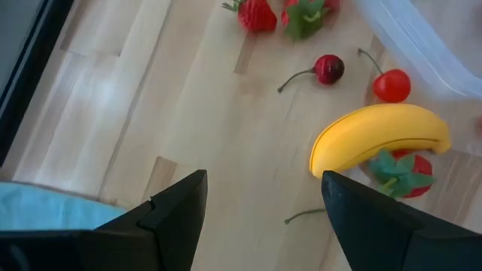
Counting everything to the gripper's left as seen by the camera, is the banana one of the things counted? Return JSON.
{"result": "no"}
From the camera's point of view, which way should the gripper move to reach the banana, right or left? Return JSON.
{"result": "right"}
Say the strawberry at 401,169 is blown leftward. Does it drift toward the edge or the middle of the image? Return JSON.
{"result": "the middle"}
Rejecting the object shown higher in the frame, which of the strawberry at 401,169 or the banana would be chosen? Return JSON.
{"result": "the strawberry"}
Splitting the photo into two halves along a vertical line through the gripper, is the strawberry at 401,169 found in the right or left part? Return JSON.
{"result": "right"}
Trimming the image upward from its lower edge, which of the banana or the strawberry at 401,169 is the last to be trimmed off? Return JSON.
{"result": "the banana"}
